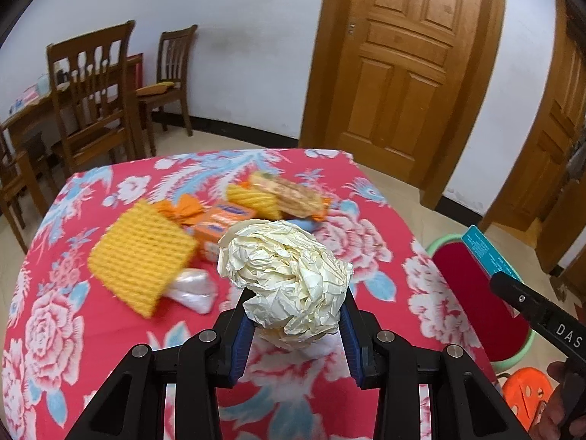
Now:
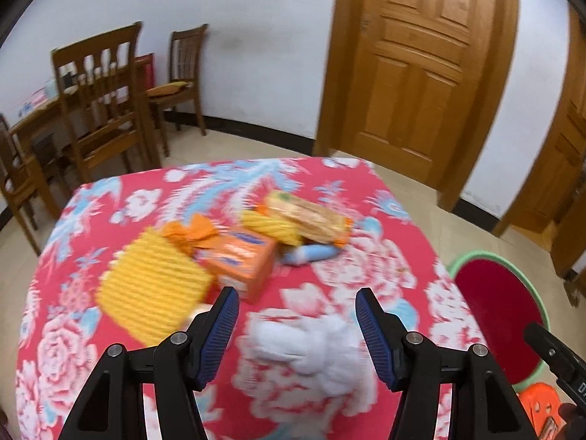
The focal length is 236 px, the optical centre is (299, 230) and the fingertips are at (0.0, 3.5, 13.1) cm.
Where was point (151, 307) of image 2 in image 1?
[140, 268]
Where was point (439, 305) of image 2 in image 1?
[417, 279]
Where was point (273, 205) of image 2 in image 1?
[256, 182]
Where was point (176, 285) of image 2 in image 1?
[165, 249]
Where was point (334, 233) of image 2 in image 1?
[312, 208]
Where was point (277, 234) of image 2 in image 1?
[258, 205]
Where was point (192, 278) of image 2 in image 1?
[179, 243]
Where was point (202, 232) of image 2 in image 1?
[189, 210]
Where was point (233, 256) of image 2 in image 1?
[218, 223]
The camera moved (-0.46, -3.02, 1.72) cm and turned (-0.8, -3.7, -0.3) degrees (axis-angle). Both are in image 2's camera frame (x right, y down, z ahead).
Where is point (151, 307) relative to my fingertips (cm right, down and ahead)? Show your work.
In image 1: (140, 268)
Lens distortion: too large to triangulate
Estimated depth ≈ 14.2 cm
Right of the camera ≈ -10.9 cm
Down from the camera ≈ 5.7 cm
From the fingertips = (right, down, depth) - fingertips = (-10.9, 5.7, 14.2) - (0.0, 3.5, 13.1) = (-10.9, 2.2, 1.1) cm
Between the fingers? no
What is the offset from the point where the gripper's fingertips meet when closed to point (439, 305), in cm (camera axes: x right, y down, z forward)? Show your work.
In image 1: (417, 279)
Lens distortion: too large to triangulate
Estimated depth ≈ 21.8 cm
Right of the camera ≈ 15.6 cm
Down from the camera ≈ 8.4 cm
From the fingertips = (right, down, depth) - fingertips = (15.6, 8.4, 21.8) - (0.0, 3.5, 13.1) = (15.6, 4.9, 8.7) cm
Between the fingers? no
